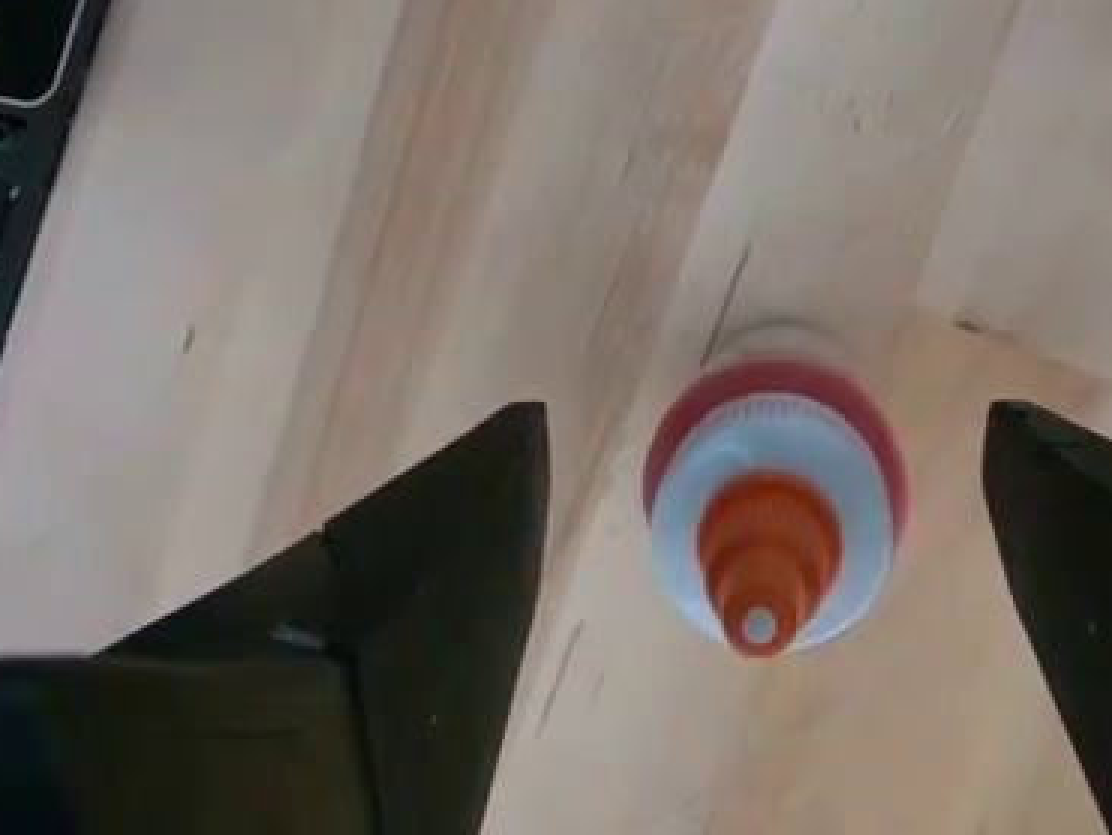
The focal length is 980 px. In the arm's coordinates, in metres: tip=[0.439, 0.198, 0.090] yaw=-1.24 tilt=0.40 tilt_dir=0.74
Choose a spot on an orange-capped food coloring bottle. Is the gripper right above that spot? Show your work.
Orange-capped food coloring bottle: pixel (767, 509)
Spot straight below the gripper: (790, 453)
Offset right in the image ≈ -0.002 m
Offset up in the image ≈ -0.005 m
Image right, in the arm's axes = (cos(yaw), sin(yaw)) = (cos(-1.24), sin(-1.24)) = (0.325, -0.946)
Image up, in the arm's axes = (-sin(yaw), cos(yaw)) = (0.946, 0.325)
Move = offset right · image right + offset up · image up = -0.002 · (0.325, -0.946) + (-0.005) · (0.946, 0.325) = (-0.005, 0.000) m
Target = tip + move = (0.439, 0.198) + (-0.005, 0.000) = (0.434, 0.198) m
Distance to move = √((-0.005)² + 0.000²) = 0.005 m
Lined up (within 0.02 m)? 0.005 < 0.02, so yes
